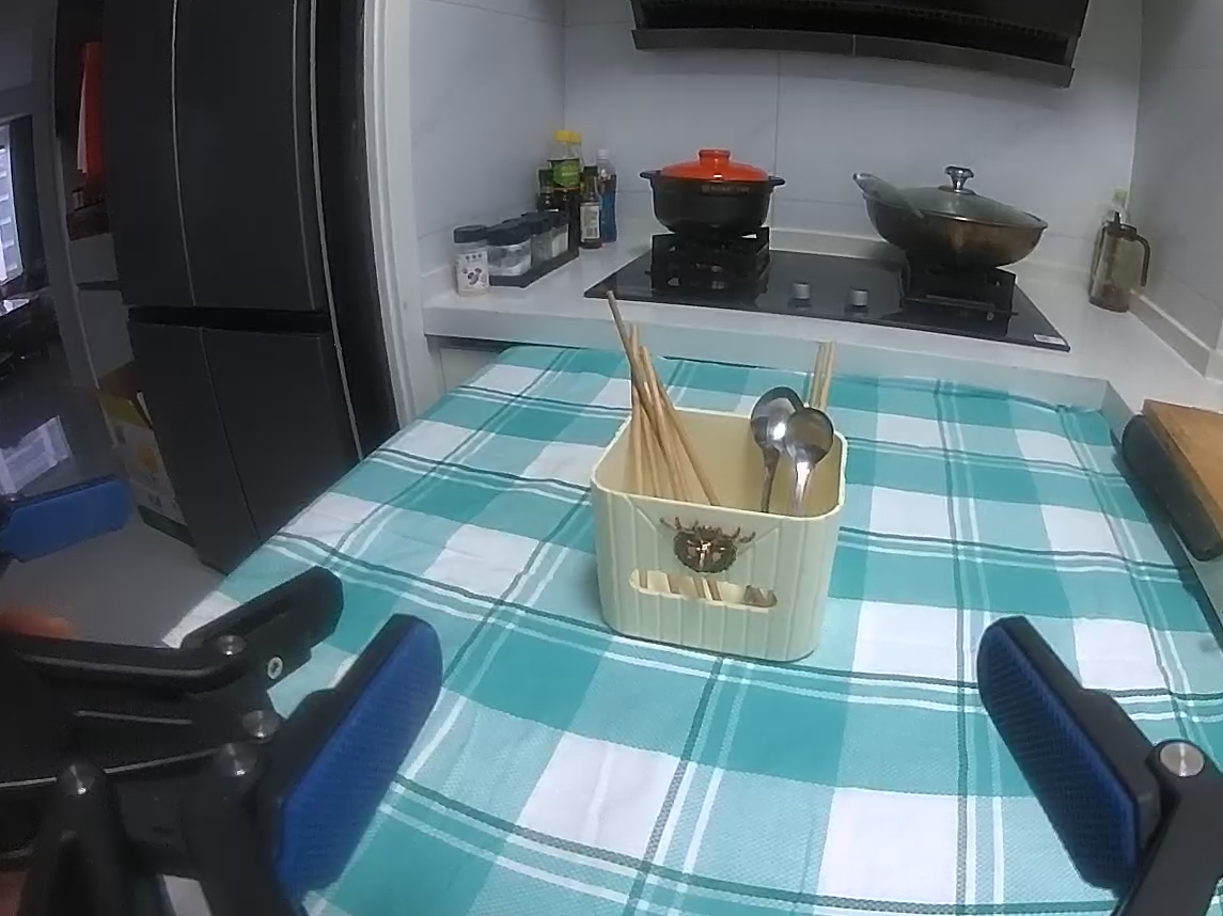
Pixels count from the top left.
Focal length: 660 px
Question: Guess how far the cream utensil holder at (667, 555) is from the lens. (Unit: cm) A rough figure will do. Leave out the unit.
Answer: 41

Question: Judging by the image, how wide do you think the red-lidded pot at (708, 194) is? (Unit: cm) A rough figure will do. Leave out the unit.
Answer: 20

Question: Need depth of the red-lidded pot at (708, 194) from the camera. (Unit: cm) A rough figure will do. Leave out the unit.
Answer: 102

